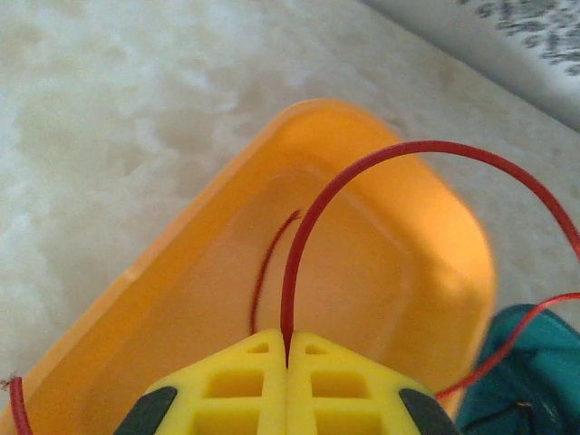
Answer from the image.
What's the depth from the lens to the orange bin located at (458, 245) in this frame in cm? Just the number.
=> 22.7
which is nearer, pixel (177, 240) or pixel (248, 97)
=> pixel (177, 240)
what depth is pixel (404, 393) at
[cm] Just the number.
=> 6.2
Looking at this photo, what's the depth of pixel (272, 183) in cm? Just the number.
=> 24.0
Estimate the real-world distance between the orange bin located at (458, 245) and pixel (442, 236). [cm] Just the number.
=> 1.1
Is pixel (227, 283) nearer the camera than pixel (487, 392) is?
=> Yes
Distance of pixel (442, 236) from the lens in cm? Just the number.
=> 23.3
